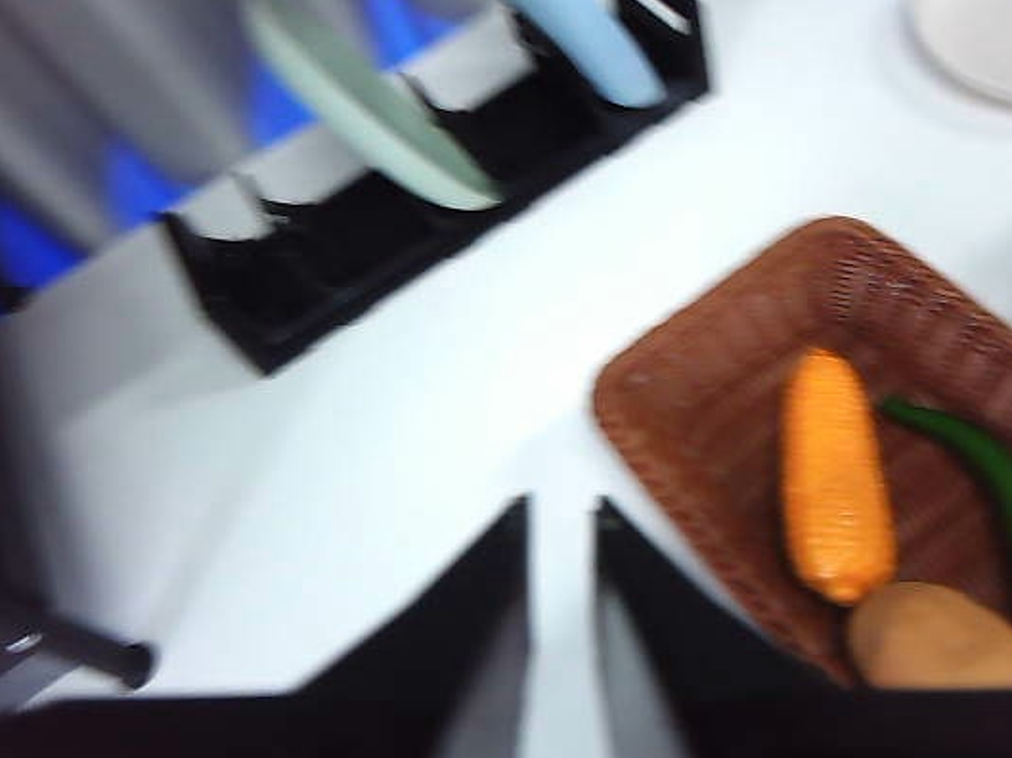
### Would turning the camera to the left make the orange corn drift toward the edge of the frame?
yes

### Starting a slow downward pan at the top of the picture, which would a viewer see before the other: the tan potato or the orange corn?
the orange corn

